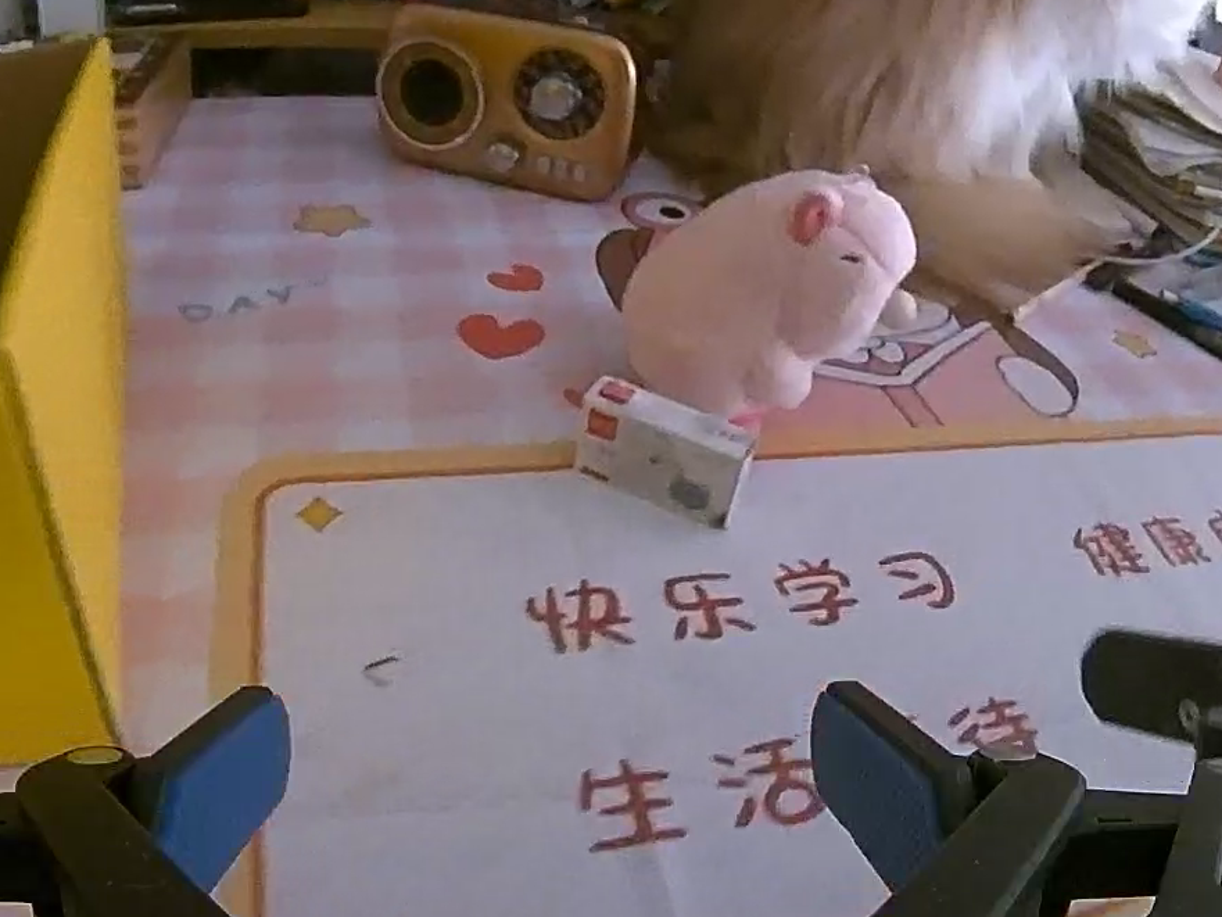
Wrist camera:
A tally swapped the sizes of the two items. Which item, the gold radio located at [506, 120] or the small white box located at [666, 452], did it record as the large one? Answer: the small white box
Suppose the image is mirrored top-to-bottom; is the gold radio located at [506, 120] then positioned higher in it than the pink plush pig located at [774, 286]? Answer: no
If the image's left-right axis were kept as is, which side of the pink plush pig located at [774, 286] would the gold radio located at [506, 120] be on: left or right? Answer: left
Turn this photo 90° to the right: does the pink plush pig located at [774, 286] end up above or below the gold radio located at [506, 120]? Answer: below
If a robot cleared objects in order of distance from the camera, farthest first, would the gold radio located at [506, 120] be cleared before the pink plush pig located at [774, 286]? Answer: yes
